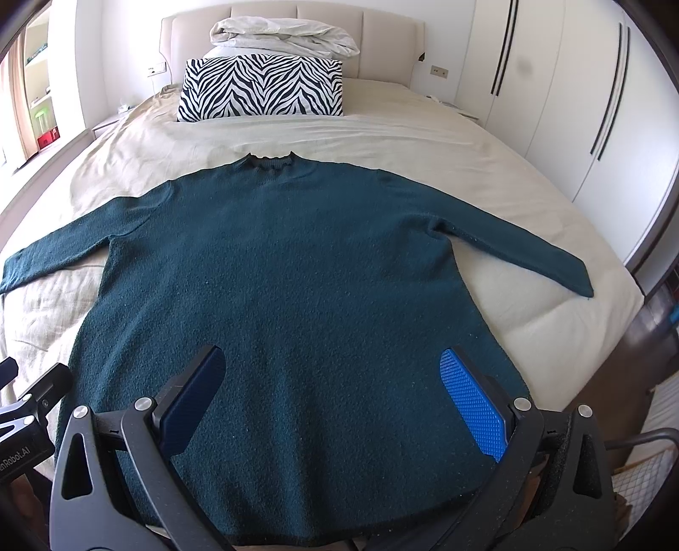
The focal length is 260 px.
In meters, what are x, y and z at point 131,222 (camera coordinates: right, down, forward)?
(-0.308, -0.078, 0.323)

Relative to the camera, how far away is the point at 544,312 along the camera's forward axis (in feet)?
0.97

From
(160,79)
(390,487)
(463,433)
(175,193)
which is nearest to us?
(390,487)

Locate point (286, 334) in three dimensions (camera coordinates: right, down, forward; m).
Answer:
(-0.039, 0.058, 0.240)

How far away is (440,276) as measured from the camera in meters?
0.30

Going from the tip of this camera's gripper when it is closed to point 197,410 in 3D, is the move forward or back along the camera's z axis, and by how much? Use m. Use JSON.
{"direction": "back", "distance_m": 0.052}

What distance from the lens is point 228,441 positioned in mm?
167

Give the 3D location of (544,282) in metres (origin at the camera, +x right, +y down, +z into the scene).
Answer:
(0.368, 0.017, 0.337)

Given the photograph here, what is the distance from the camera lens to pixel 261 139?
56.6 centimetres

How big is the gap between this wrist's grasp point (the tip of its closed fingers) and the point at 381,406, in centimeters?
11.0

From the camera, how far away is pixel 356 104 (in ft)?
2.95

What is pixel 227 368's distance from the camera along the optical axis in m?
0.21

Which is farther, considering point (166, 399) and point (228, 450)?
point (228, 450)

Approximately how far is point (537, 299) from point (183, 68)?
2155 mm

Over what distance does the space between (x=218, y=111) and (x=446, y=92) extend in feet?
7.04

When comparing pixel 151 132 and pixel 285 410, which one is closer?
pixel 285 410

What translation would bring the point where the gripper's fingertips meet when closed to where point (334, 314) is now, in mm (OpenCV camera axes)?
(5, 5, 129)

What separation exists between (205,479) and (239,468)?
3.3cm

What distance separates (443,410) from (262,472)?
0.524ft

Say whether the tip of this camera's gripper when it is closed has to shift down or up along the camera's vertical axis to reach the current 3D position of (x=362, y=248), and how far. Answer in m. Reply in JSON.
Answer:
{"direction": "up", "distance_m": 0.066}

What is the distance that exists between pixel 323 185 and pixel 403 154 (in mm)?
277

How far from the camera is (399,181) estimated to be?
44.6cm

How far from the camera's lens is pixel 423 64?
62.67 inches

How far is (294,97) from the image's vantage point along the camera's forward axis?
0.72 meters

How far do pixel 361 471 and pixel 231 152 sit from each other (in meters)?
0.58

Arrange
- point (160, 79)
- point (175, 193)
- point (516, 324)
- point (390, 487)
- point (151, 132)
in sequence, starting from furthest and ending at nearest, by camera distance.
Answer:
1. point (160, 79)
2. point (151, 132)
3. point (175, 193)
4. point (516, 324)
5. point (390, 487)

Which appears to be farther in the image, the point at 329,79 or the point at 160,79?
the point at 160,79
